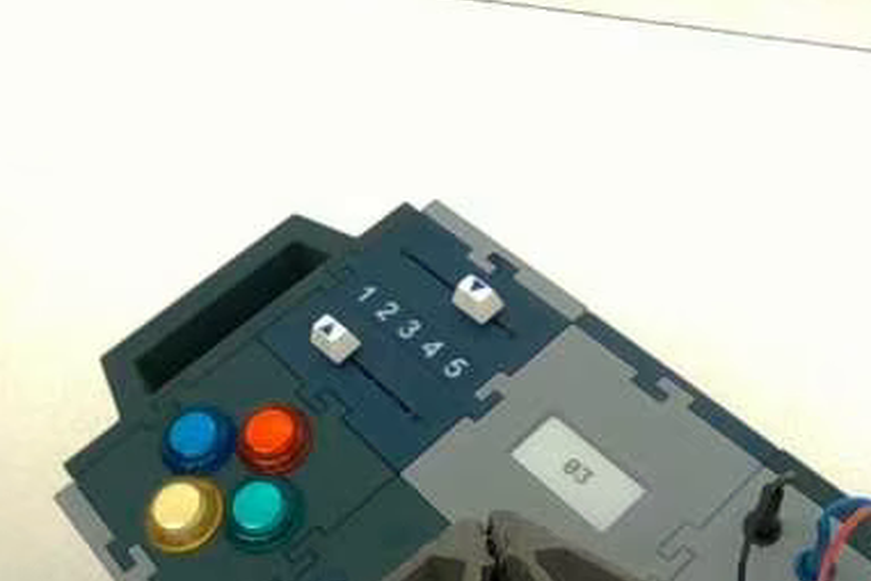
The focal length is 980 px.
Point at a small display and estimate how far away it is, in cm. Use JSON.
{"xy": [577, 474], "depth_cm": 37.3}
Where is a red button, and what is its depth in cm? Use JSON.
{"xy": [275, 435], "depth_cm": 39.4}
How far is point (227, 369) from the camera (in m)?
0.42
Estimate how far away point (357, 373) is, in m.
0.41
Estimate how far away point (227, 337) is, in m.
0.47
